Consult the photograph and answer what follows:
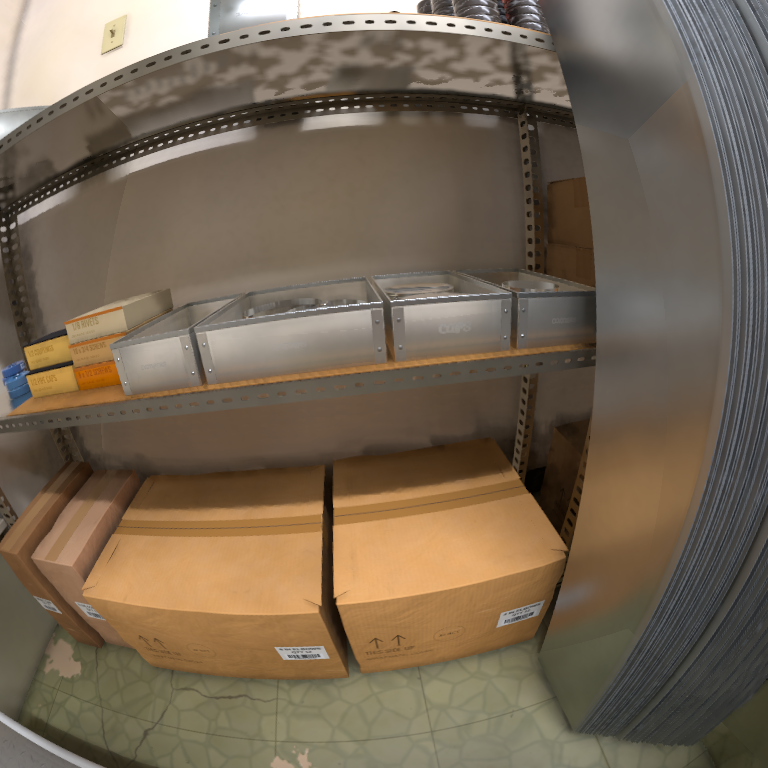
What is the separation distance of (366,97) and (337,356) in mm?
602

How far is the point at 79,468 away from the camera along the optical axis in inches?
27.82

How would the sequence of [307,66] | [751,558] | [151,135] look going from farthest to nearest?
[151,135] > [307,66] > [751,558]

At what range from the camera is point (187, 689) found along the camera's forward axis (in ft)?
1.691

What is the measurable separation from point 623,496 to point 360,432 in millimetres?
663

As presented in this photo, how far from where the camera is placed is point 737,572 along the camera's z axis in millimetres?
220

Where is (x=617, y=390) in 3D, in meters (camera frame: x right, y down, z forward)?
(0.278, 0.008, 0.369)

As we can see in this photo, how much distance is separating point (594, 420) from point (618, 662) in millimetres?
355

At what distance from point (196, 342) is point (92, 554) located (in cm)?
54.9

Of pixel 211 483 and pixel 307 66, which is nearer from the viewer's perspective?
pixel 307 66

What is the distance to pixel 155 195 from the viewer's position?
63.1 cm

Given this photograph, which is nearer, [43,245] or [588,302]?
[588,302]

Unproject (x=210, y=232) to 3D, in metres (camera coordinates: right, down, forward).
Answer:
(-0.383, -0.334, 0.688)

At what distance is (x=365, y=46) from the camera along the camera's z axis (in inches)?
14.12

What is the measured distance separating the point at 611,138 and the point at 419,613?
70.9 cm

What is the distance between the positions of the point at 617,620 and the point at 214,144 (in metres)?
1.119

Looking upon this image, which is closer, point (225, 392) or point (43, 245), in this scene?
point (225, 392)

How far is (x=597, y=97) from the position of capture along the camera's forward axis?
272mm

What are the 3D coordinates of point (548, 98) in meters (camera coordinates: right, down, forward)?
(0.339, -0.588, 0.527)

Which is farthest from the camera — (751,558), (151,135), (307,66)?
(151,135)

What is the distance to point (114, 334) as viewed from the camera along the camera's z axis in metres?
0.470

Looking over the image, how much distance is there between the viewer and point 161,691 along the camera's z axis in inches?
19.44

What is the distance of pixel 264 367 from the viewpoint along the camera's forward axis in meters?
0.455
